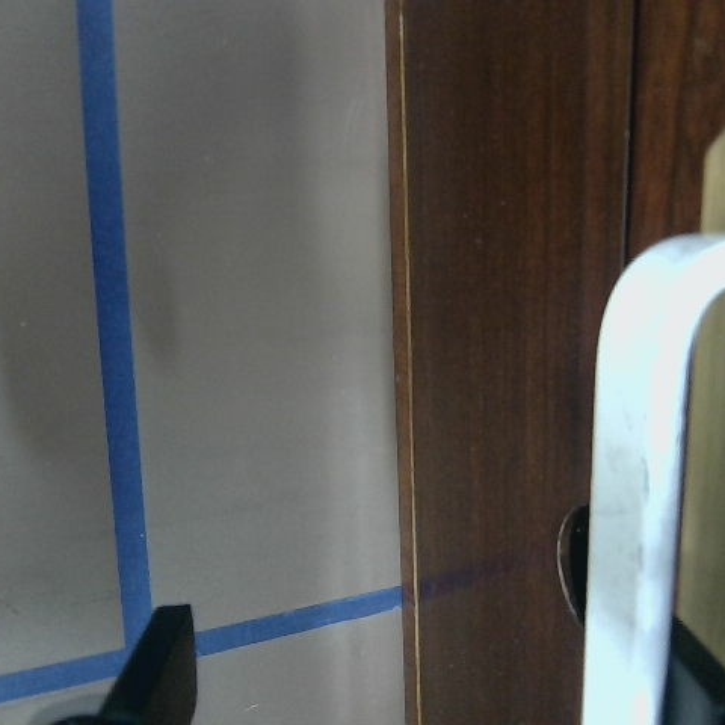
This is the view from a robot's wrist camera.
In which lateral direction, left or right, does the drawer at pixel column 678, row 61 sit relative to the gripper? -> Right, as far as I can tell.
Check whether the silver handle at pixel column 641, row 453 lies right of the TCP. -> yes
